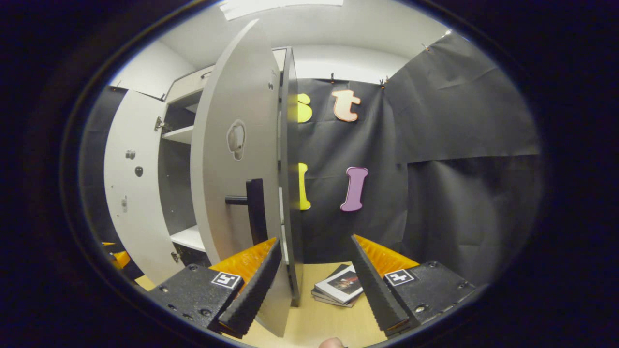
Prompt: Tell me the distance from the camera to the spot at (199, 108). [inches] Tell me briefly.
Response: Roughly 3.7 inches from the viewpoint.

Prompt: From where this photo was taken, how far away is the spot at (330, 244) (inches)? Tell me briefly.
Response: The camera is 34.4 inches from the spot at (330, 244).

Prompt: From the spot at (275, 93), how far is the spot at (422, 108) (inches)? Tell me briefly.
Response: Estimated: 26.0 inches.

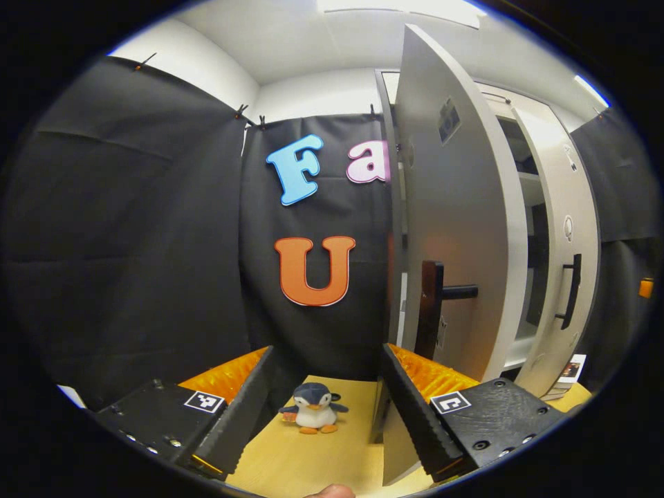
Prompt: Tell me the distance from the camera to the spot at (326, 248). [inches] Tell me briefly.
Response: Roughly 34.1 inches from the viewpoint.

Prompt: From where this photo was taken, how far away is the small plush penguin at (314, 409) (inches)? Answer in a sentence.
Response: The camera is 17.4 inches from the small plush penguin at (314, 409).

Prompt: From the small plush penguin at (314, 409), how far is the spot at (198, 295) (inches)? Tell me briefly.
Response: Estimated: 21.8 inches.

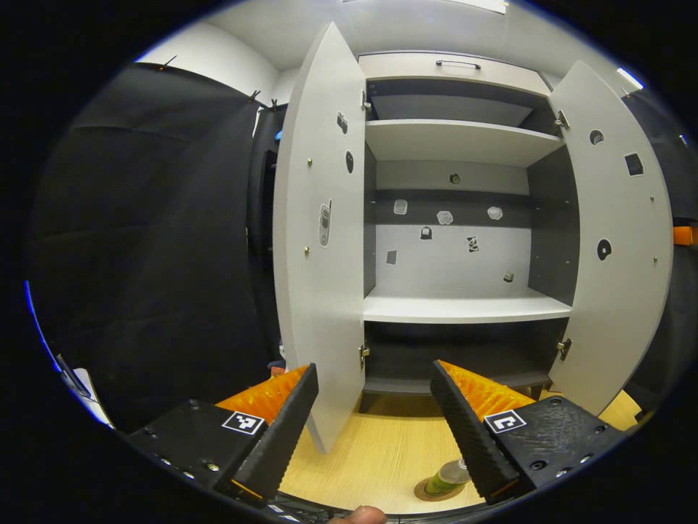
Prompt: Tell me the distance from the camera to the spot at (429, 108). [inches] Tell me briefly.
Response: Roughly 20.5 inches from the viewpoint.

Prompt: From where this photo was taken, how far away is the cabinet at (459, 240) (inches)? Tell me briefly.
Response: The camera is 24.8 inches from the cabinet at (459, 240).

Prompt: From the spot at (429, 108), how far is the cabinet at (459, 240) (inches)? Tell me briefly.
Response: Estimated: 18.9 inches.

